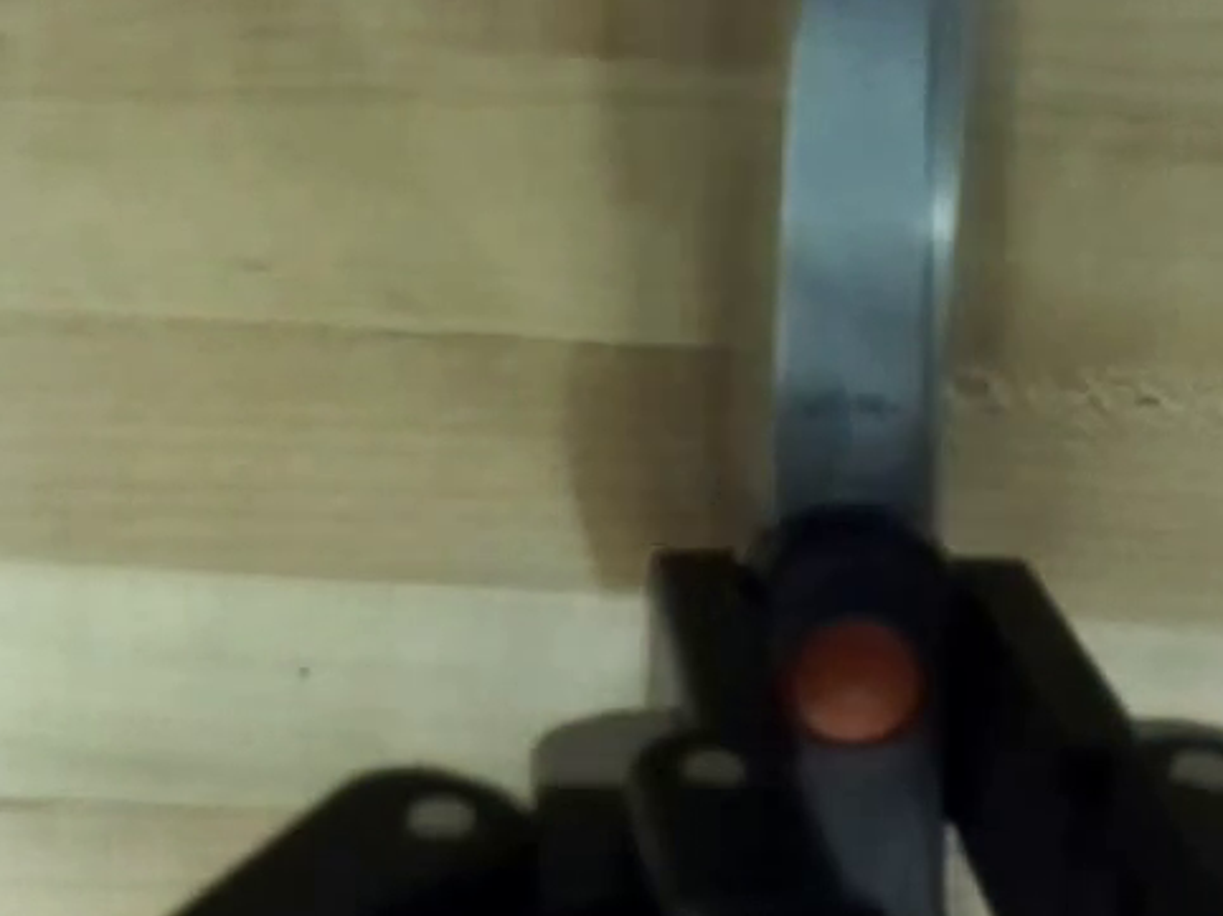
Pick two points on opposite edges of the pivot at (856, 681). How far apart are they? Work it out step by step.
Physical size ≈ 1.1 cm
Endpoints: (856, 617), (856, 744)
Size in pixels = 744 - 617 = 127 px
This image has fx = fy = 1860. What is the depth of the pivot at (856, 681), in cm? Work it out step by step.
Distance = focal length · physical size / size in pixels = 1860 · 1.1 / 127 = 16.1 cm
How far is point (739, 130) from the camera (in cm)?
17.0
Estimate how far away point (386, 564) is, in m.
0.185
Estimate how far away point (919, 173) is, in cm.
15.2
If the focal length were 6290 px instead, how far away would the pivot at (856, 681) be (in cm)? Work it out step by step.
Distance = focal length · physical size / size in pixels = 6290 · 1.1 / 127 = 54.5 cm
